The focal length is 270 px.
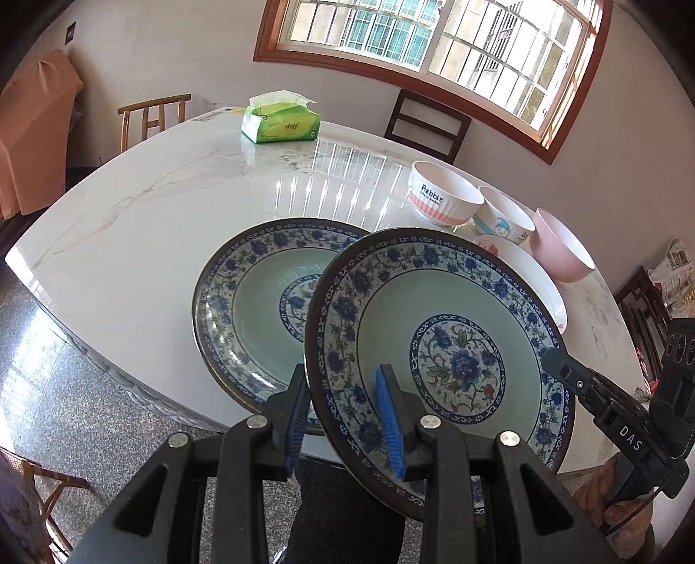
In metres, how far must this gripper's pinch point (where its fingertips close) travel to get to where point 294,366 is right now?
0.05

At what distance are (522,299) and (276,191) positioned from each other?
0.30m

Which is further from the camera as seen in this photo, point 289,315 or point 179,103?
point 179,103

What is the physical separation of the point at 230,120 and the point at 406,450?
69.9cm

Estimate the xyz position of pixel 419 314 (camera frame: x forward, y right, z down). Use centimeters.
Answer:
(16.0, 4.7, 0.9)

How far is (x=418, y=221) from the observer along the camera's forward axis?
1.166ft

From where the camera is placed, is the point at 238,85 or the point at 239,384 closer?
the point at 239,384

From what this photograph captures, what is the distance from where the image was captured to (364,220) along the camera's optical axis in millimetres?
318

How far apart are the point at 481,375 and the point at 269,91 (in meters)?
1.36

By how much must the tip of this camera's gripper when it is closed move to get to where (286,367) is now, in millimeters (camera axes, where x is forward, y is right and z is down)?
(38, -36, 9)

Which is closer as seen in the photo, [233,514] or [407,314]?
[233,514]

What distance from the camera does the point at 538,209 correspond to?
1.169 ft

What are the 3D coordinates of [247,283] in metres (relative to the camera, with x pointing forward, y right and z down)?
(0.199, -0.074, -0.013)

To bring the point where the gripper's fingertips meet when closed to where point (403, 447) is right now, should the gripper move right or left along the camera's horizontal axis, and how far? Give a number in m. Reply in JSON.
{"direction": "right", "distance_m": 0.018}

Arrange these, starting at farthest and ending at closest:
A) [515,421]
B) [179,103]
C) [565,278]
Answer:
[179,103] > [565,278] > [515,421]

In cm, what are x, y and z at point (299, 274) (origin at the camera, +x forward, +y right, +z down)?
(22.3, -3.7, -2.1)

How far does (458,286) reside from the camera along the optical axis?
0.18 metres

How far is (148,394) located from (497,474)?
20.5 cm

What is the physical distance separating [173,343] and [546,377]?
277 mm

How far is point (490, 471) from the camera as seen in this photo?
6.1 centimetres

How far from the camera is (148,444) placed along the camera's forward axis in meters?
0.60

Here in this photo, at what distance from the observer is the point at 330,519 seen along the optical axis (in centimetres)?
21.2

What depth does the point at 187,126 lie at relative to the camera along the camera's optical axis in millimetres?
444

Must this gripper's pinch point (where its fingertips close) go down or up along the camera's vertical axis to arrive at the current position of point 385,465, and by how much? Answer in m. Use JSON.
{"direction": "down", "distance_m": 0.034}

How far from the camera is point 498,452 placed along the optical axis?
0.198 feet

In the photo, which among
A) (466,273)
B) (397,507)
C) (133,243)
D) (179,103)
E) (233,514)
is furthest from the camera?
(179,103)

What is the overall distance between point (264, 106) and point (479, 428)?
55.9cm
